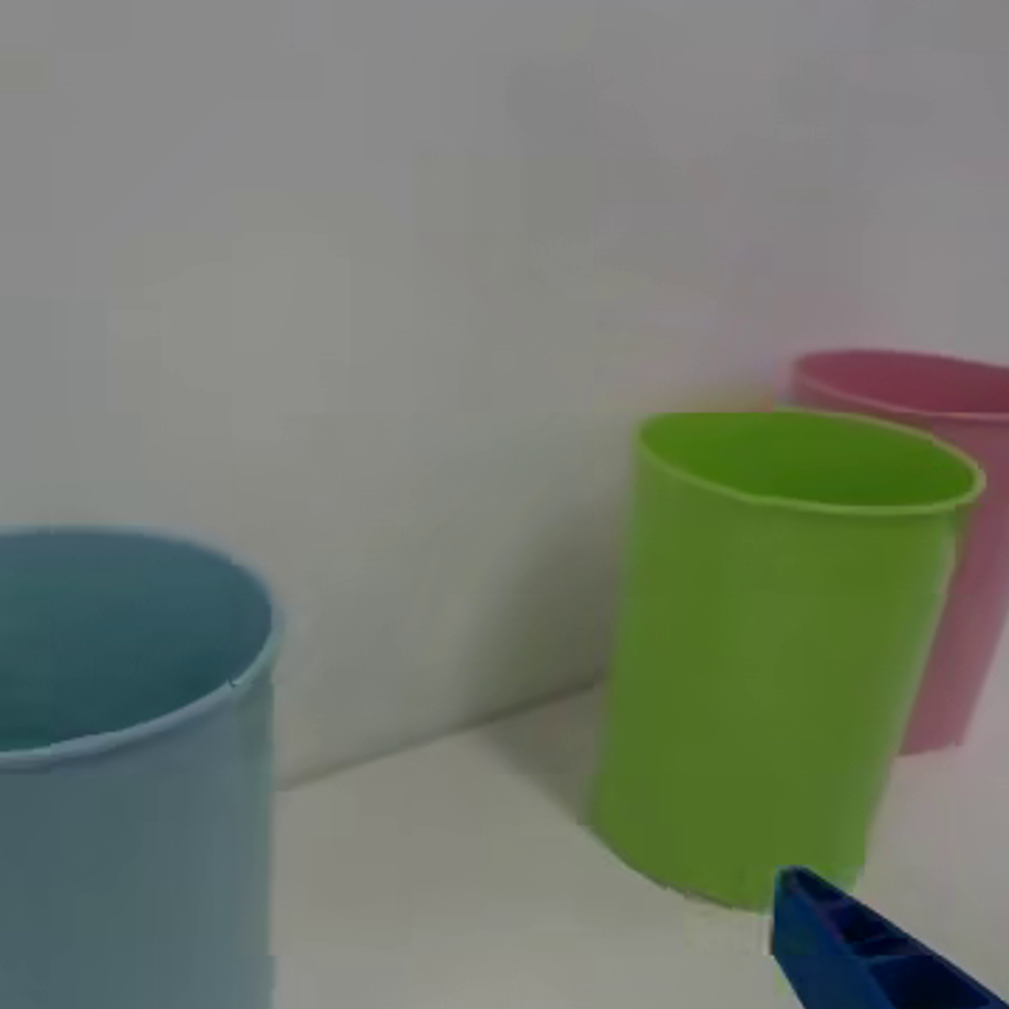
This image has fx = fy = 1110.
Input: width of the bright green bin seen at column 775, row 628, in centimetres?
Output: Looks like 14.0 centimetres.
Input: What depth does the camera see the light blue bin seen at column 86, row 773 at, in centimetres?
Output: Looks like 29.4 centimetres.
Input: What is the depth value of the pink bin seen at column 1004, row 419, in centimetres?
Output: Estimated at 60.4 centimetres.
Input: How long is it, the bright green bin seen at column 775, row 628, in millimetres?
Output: Estimated 260 millimetres.
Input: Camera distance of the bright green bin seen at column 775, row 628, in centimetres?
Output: Estimated at 49.8 centimetres.
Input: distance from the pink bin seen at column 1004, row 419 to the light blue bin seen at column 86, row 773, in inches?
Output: 21.5 inches
